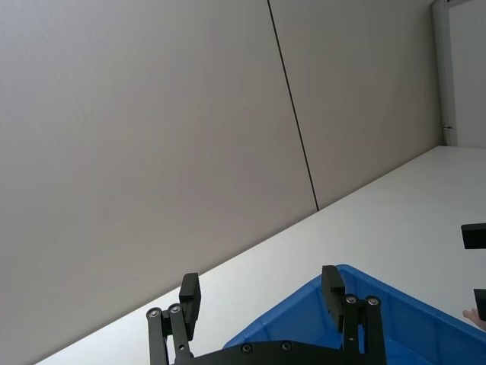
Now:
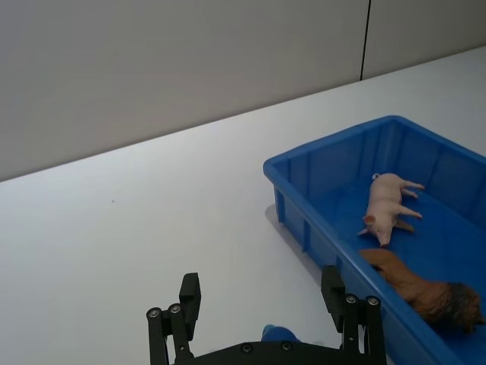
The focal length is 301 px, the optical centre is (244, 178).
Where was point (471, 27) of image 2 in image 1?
[398, 145]
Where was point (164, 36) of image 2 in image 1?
[126, 222]
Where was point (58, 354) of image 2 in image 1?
out of view
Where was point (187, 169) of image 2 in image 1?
hidden
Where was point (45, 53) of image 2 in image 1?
[12, 265]
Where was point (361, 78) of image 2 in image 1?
[318, 209]
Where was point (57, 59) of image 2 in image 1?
[24, 267]
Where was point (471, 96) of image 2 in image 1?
[417, 210]
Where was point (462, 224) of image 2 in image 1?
out of view
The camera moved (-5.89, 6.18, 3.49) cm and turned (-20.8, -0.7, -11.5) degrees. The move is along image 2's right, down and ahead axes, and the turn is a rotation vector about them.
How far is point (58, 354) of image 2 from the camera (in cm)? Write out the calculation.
Same point in image 1: out of view, so can't triangulate
Depth by eye ~ 23.6 cm
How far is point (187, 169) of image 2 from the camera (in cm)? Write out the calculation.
Same point in image 1: hidden, so can't triangulate
Depth by eye ~ 40.7 cm
